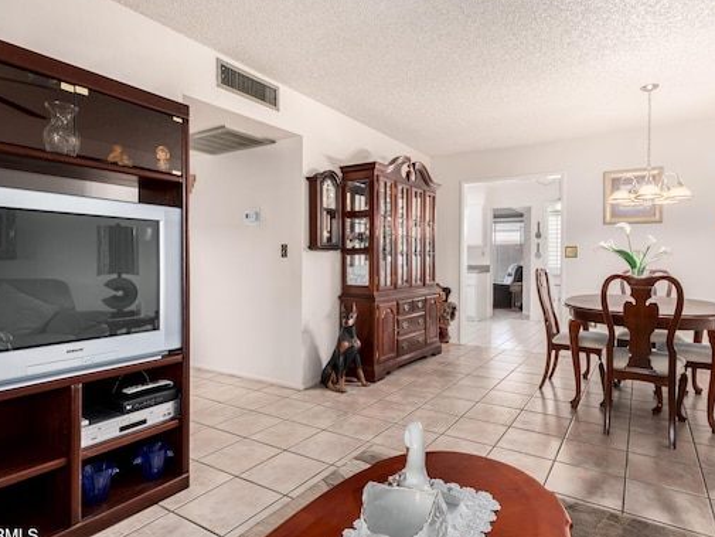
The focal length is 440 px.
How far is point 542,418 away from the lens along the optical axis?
3.03m

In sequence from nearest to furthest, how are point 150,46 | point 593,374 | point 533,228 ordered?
point 150,46 → point 593,374 → point 533,228

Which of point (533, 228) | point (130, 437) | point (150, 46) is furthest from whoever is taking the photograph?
point (533, 228)

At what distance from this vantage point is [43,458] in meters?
1.82

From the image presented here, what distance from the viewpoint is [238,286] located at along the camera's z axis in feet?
14.0

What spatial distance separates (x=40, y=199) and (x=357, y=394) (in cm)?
262

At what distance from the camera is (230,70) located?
3101 mm

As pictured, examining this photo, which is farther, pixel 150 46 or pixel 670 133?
pixel 670 133

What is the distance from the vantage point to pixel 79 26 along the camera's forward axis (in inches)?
91.1

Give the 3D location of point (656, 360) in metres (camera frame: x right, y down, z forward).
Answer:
(1.98, 0.61, 2.77)

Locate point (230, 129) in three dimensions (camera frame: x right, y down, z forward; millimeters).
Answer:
(-1047, -1155, 3707)

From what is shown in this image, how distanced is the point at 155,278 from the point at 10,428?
2.76 ft

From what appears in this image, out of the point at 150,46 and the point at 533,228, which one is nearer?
the point at 150,46

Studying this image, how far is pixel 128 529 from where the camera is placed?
1.97 meters

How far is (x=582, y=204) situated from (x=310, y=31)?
3630 mm

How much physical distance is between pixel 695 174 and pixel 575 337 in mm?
2554

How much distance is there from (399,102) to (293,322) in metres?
2.19

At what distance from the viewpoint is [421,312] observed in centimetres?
475

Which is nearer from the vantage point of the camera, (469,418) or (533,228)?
(469,418)

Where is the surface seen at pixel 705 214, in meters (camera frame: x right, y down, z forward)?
(3.53, -0.54, 4.15)

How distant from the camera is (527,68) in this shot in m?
3.12

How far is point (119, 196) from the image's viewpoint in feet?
8.19

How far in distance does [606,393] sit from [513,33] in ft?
7.86
